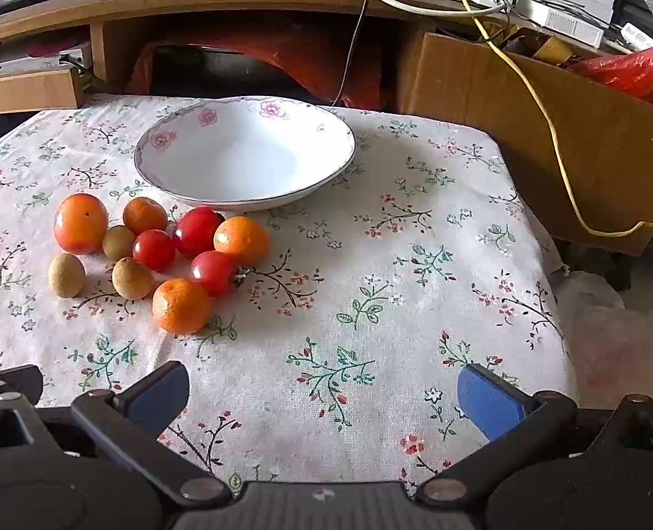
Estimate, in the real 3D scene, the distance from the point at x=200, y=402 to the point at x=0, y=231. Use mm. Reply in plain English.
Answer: In the real scene, the point at x=200, y=402 and the point at x=0, y=231 are separated by 241 millimeters, point to point.
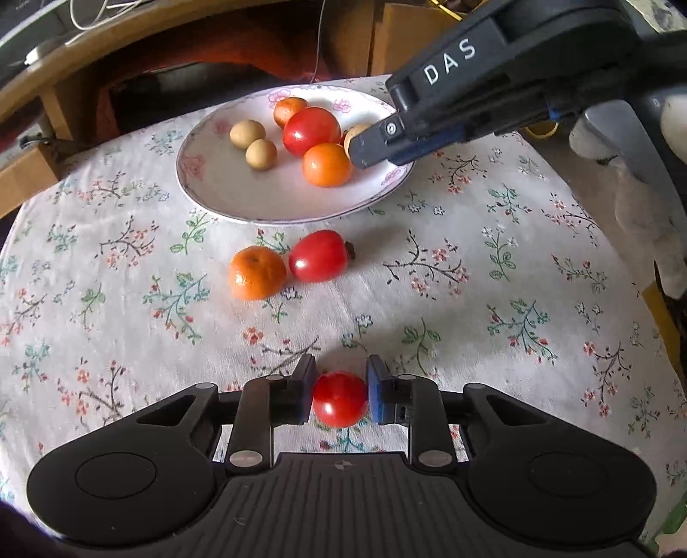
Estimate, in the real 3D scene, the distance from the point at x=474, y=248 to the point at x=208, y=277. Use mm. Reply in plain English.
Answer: In the real scene, the point at x=474, y=248 and the point at x=208, y=277 are separated by 182 millimeters, point to point.
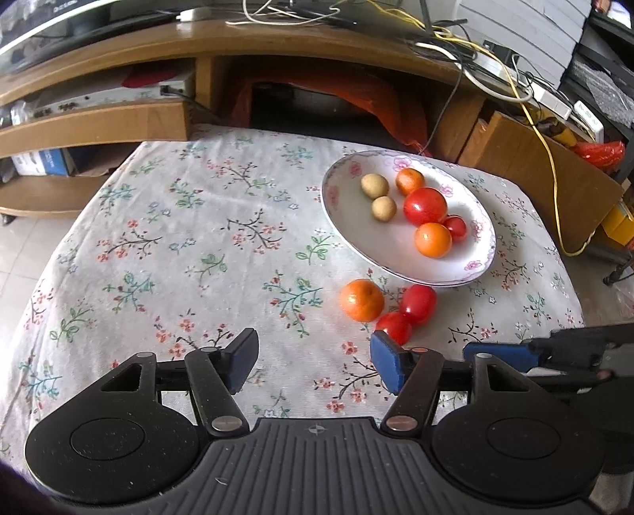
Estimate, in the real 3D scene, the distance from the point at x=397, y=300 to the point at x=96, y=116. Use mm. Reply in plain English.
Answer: In the real scene, the point at x=397, y=300 and the point at x=96, y=116 are separated by 442 millimeters, point to point.
